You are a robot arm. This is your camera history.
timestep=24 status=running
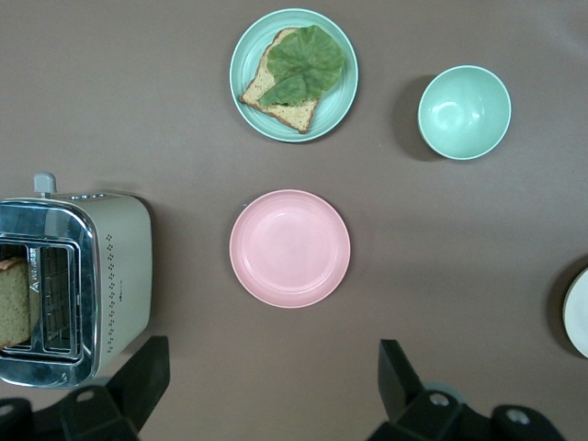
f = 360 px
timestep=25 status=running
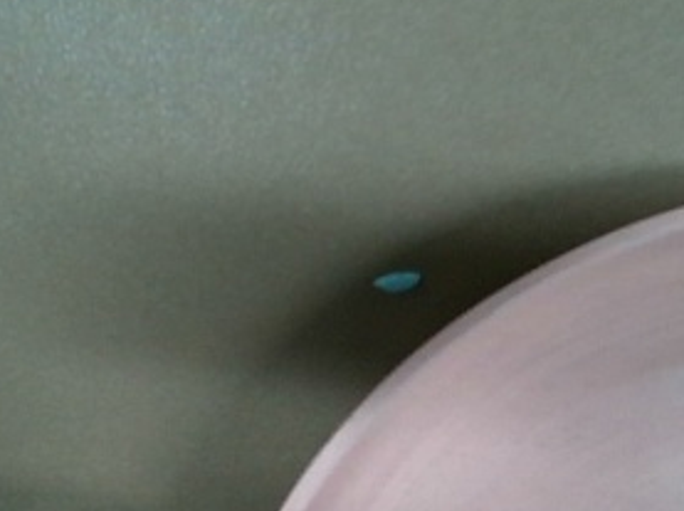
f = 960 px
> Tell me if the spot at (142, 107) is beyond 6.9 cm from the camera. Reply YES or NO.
YES
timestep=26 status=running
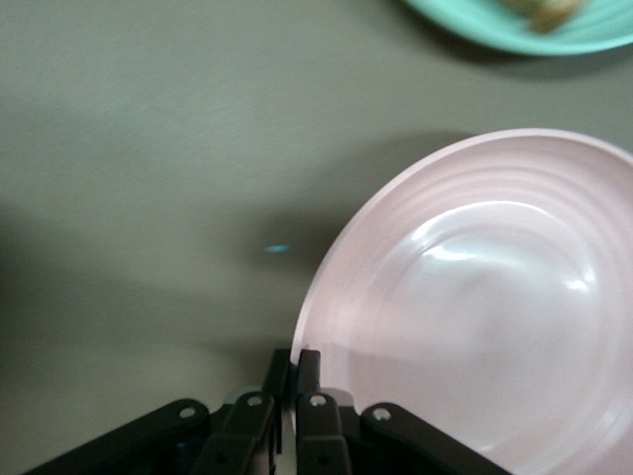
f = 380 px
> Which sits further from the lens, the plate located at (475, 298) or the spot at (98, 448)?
Looks like the plate located at (475, 298).
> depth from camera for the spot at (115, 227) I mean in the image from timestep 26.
I'd say 18.6 cm.
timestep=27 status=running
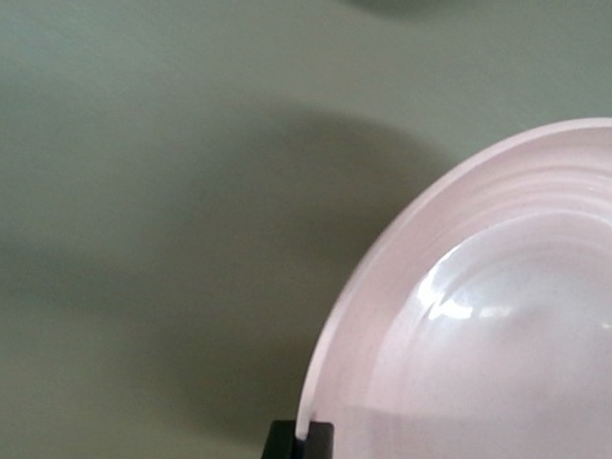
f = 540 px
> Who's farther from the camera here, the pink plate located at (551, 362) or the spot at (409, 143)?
It's the spot at (409, 143).
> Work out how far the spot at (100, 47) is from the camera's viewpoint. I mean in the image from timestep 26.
About 17.3 cm.
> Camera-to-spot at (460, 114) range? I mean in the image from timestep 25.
Depth: 16.3 cm.
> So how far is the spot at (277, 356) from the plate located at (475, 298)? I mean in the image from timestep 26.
Looks like 10.5 cm.
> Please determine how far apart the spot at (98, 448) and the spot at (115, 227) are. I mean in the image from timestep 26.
~11.7 cm
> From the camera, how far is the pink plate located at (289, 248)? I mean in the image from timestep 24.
That's 60.7 cm.
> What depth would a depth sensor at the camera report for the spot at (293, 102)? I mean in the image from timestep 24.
I'd estimate 54.5 cm.
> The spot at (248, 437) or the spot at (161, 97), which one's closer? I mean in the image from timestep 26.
The spot at (248, 437) is nearer.
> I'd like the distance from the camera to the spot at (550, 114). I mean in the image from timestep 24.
56.5 cm, roughly.
